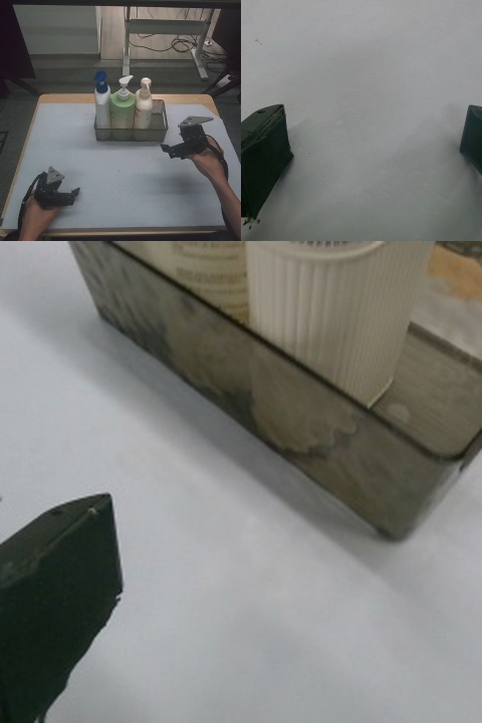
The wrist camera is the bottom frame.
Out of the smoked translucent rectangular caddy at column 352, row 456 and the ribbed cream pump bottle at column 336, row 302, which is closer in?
the ribbed cream pump bottle
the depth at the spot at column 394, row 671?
approximately 7.2 inches
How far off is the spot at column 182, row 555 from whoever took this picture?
approximately 8.6 inches
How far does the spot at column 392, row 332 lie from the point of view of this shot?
approximately 8.2 inches
